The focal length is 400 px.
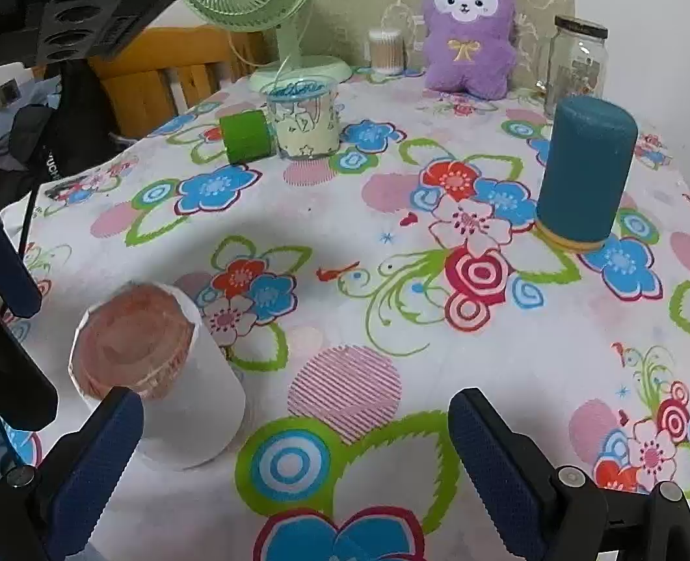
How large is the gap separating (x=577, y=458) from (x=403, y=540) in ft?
0.320

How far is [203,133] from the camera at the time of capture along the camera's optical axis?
1.560 feet

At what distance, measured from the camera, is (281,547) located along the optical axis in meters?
0.149

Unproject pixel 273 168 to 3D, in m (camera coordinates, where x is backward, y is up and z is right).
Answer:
(-0.385, 0.112, -0.070)

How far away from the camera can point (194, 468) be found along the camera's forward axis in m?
0.176

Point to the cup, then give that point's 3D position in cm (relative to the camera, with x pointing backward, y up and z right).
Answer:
(160, 370), at (-13.8, -3.5, -6.9)

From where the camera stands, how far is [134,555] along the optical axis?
139 millimetres

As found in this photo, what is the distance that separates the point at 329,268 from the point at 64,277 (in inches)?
9.22

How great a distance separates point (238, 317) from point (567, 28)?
0.483 meters

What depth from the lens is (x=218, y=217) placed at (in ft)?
1.086

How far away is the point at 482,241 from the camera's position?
0.285m

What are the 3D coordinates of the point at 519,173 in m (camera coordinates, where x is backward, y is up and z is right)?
(-0.353, 0.102, 0.172)

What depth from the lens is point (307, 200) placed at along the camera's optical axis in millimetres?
336

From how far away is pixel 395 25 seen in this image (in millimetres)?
573

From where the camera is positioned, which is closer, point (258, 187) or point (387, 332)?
point (387, 332)

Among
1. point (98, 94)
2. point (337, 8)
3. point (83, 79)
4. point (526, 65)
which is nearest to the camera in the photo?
point (526, 65)

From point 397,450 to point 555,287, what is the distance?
155 millimetres

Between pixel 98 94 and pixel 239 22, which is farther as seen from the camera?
pixel 98 94
